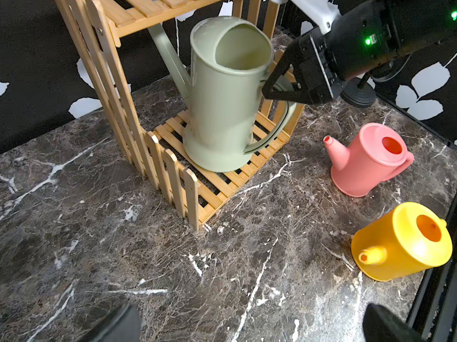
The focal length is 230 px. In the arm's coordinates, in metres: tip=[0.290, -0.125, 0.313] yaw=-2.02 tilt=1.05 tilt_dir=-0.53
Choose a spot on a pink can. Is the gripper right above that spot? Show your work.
Pink can: at (370, 162)
Spot straight below the gripper: (222, 335)
Gap right in the image: about 0.249 m
Gap up in the image: about 0.250 m
Image right, in the arm's axes = (cos(yaw), sin(yaw)) = (cos(-2.02), sin(-2.02)) = (-0.434, -0.901)
Image up, in the arm's axes = (-sin(yaw), cos(yaw)) = (0.901, -0.434)
Move = gap right * image right + gap up * image up = 0.249 * (-0.434, -0.901) + 0.250 * (0.901, -0.434) = (0.117, -0.333) m
New position = tip + move = (0.290, -0.125) + (0.117, -0.333) = (0.407, -0.458) m
Length of the move = sqrt(0.117^2 + (-0.333)^2) = 0.353 m
Lined up (within 0.02 m)? 0.353 >= 0.02, so no
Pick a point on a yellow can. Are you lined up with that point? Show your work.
Yellow can: at (402, 244)
Spot straight below the gripper: (222, 335)
Gap right in the image: about 0.248 m
Gap up in the image: about 0.103 m
Image right, in the arm's axes = (cos(yaw), sin(yaw)) = (cos(-2.02), sin(-2.02)) = (-0.434, -0.901)
Image up, in the arm's axes = (-sin(yaw), cos(yaw)) = (0.901, -0.434)
Move = gap right * image right + gap up * image up = 0.248 * (-0.434, -0.901) + 0.103 * (0.901, -0.434) = (-0.015, -0.268) m
New position = tip + move = (0.290, -0.125) + (-0.015, -0.268) = (0.275, -0.393) m
Length of the move = sqrt((-0.015)^2 + (-0.268)^2) = 0.268 m
Lined up (within 0.02 m)? 0.268 >= 0.02, so no
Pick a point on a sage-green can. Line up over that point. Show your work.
Sage-green can: at (226, 101)
Spot straight below the gripper: (222, 335)
Gap right in the image: about -0.018 m
Gap up in the image: about 0.261 m
Image right, in the arm's axes = (cos(yaw), sin(yaw)) = (cos(-2.02), sin(-2.02)) = (-0.434, -0.901)
Image up, in the arm's axes = (-sin(yaw), cos(yaw)) = (0.901, -0.434)
Move = gap right * image right + gap up * image up = -0.018 * (-0.434, -0.901) + 0.261 * (0.901, -0.434) = (0.243, -0.097) m
New position = tip + move = (0.290, -0.125) + (0.243, -0.097) = (0.533, -0.222) m
Length of the move = sqrt(0.243^2 + (-0.097)^2) = 0.262 m
Lined up before the move (within 0.02 m)? 0.262 >= 0.02, so no
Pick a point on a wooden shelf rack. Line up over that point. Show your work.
Wooden shelf rack: at (125, 18)
Spot straight below the gripper: (222, 335)
Gap right in the image: about -0.116 m
Gap up in the image: about 0.231 m
Image right, in the arm's axes = (cos(yaw), sin(yaw)) = (cos(-2.02), sin(-2.02)) = (-0.434, -0.901)
Image up, in the arm's axes = (-sin(yaw), cos(yaw)) = (0.901, -0.434)
Move = gap right * image right + gap up * image up = -0.116 * (-0.434, -0.901) + 0.231 * (0.901, -0.434) = (0.258, 0.004) m
New position = tip + move = (0.290, -0.125) + (0.258, 0.004) = (0.548, -0.121) m
Length of the move = sqrt(0.258^2 + 0.004^2) = 0.258 m
Lined up before the move (within 0.02 m)? 0.258 >= 0.02, so no
